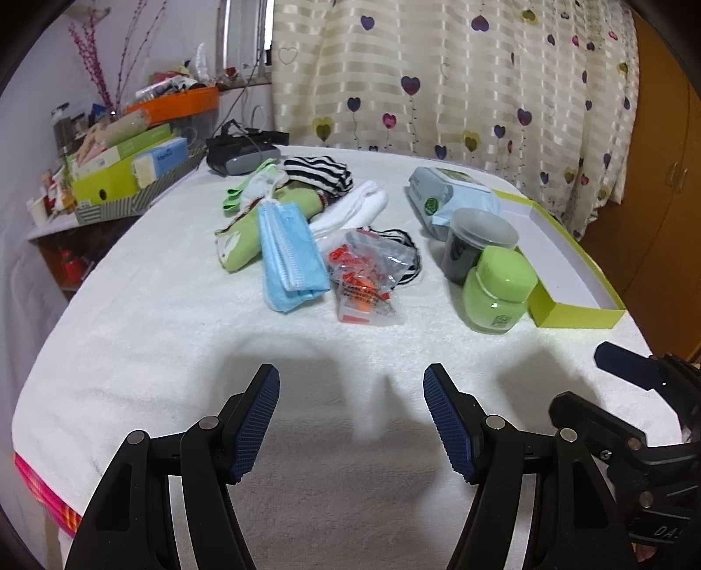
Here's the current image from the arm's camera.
> Work out how far pixel (146, 194) is from the green cloth at pixel (246, 237).
A: 28.4 inches
B: 6.8 inches
C: 3.3 inches
D: 13.9 inches
D
> Next, the distance between pixel (228, 447) and the wipes pack at pixel (451, 197).
A: 11.5 inches
B: 1.8 inches
C: 6.2 inches
D: 3.3 inches
A
> the green cloth at pixel (246, 237) vs the open lime-green box at pixel (570, 281), which is further away
A: the open lime-green box
B: the green cloth
A
> Which would the camera see as farther away: pixel (228, 447) or the wipes pack at pixel (451, 197)?
A: pixel (228, 447)
B: the wipes pack at pixel (451, 197)
B
> Tell me: the dark lidded tub at pixel (478, 246) or the green jar at pixel (497, 292), which is nearer the camera?
A: the green jar
B: the dark lidded tub
A
